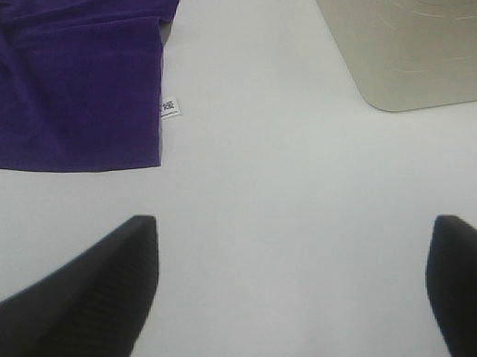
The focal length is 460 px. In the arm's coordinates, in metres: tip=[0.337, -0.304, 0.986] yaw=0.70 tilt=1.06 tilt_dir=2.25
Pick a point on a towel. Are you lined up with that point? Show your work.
Towel: pixel (76, 62)
Spot straight below the gripper: below the picture
Error right in the picture ≈ -0.207 m
Error up in the picture ≈ 0.307 m
Picture right, in the arm's axes = (cos(yaw), sin(yaw)) = (cos(0.70), sin(0.70)) = (0.765, 0.644)
Picture up, in the arm's axes = (-sin(yaw), cos(yaw)) = (-0.644, 0.765)
Move = error right × picture right + error up × picture up = -0.207 × (0.765, 0.644) + 0.307 × (-0.644, 0.765) = (-0.356, 0.102) m
New position = tip + move = (0.337, -0.304) + (-0.356, 0.102) = (-0.019, -0.202) m
Length of the move = √((-0.356)² + 0.102²) = 0.370 m
Lined up (within 0.02 m)? 0.370 ≥ 0.02, so no
